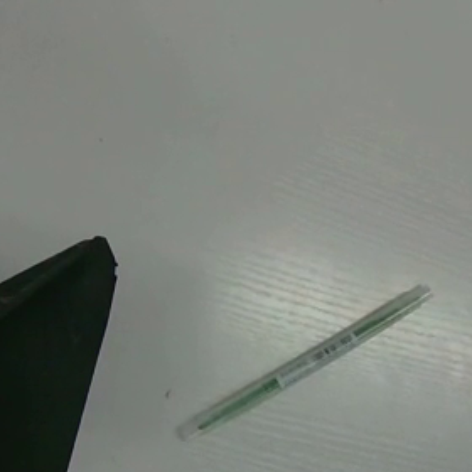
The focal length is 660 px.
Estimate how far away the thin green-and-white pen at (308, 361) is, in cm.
35.6
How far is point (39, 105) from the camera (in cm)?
33.5
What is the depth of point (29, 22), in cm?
34.1
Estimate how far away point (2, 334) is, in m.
0.099
